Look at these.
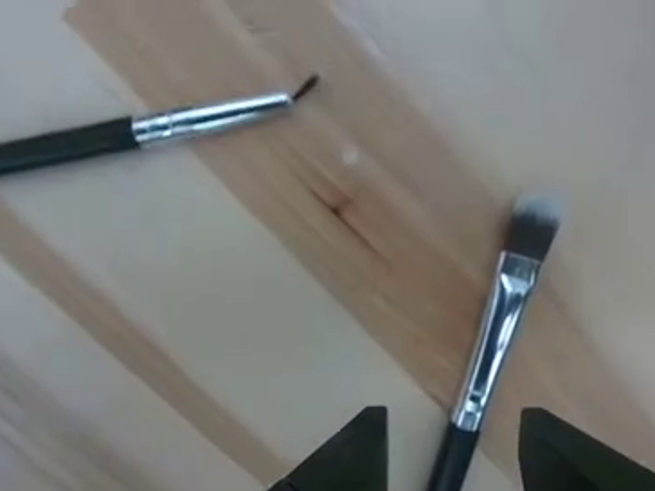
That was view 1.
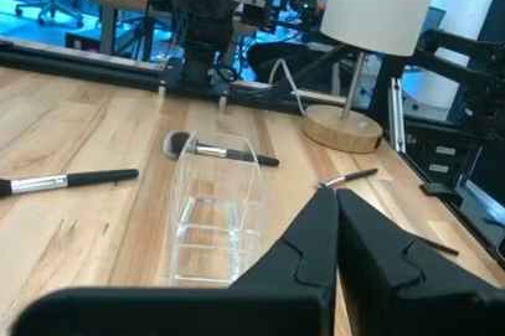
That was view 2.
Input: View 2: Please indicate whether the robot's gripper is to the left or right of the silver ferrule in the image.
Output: right
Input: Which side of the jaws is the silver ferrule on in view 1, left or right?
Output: right
